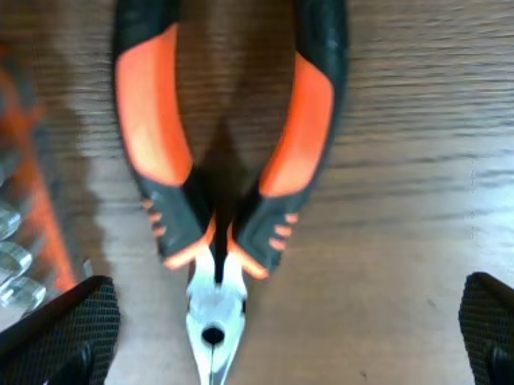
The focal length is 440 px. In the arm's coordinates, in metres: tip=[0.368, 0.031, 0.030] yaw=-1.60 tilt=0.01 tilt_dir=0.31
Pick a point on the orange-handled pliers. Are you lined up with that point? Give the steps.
Orange-handled pliers: pixel (176, 203)
Where the gripper would land: (288, 231)
Error right in the image ≈ -0.028 m
Error up in the image ≈ 0.008 m
Image right, in the arm's axes = (cos(yaw), sin(yaw)) = (cos(-1.60), sin(-1.60)) = (-0.029, -1.000)
Image up, in the arm's axes = (-sin(yaw), cos(yaw)) = (1.000, -0.029)
Move = error right * image right + error up * image up = -0.028 * (-0.029, -1.000) + 0.008 * (1.000, -0.029) = (0.009, 0.028) m
New position = tip + move = (0.368, 0.031) + (0.009, 0.028) = (0.377, 0.059) m
Distance to move = sqrt(0.009^2 + 0.028^2) = 0.029 m
Lined up (within 0.02 m)? 0.029 >= 0.02, so no
